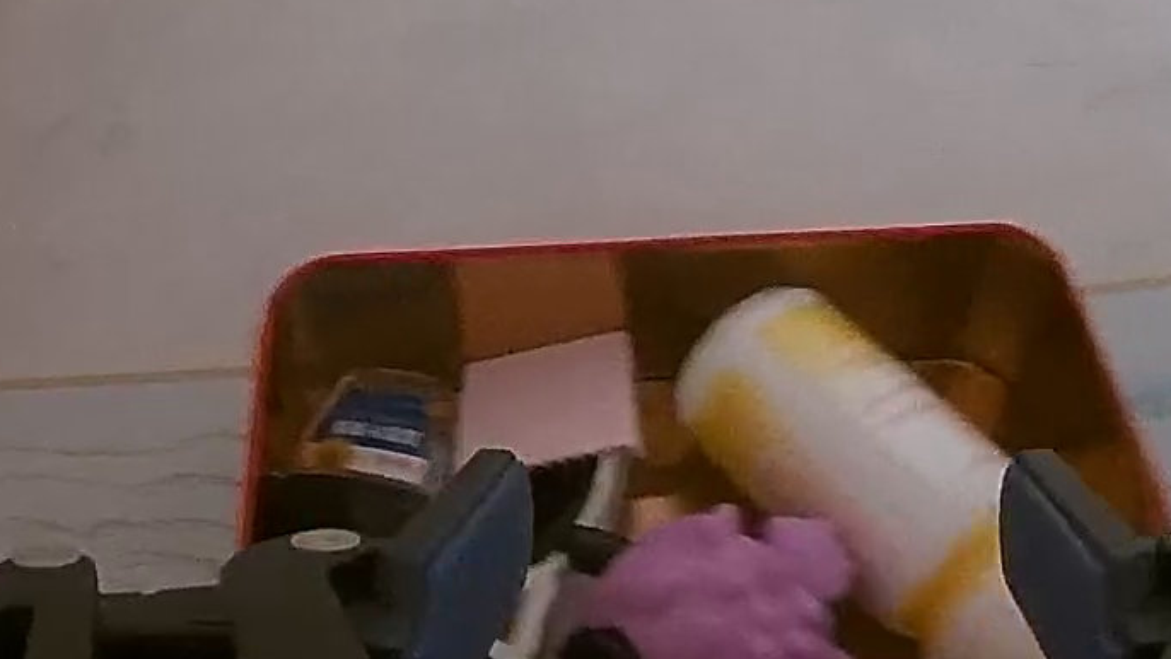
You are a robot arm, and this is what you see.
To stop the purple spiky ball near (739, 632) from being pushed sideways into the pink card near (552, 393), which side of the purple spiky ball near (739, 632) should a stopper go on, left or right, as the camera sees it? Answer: Left
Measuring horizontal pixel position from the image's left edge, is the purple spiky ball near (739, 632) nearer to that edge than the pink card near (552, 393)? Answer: No
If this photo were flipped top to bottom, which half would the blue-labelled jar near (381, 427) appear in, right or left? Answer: Left
